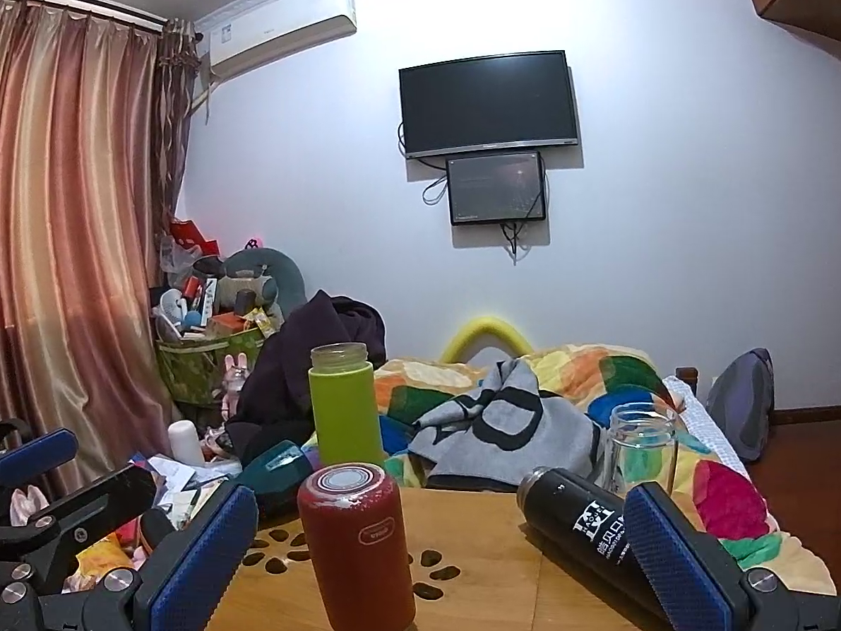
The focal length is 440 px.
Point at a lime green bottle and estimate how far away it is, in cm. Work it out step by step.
Pixel: (342, 384)
Edges: (313, 410), (375, 402)
Apparent size = √((375 - 313)² + (410 - 402)²) = 63 px
Actual size ≈ 5.9 cm
Depth = focal length · actual size / apparent size = 440 · 5.9 / 63 = 41.2 cm
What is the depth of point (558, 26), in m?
1.458
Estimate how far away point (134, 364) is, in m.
1.688
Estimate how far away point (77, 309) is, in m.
1.418
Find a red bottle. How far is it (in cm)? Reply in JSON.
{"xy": [349, 506], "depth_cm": 22.1}
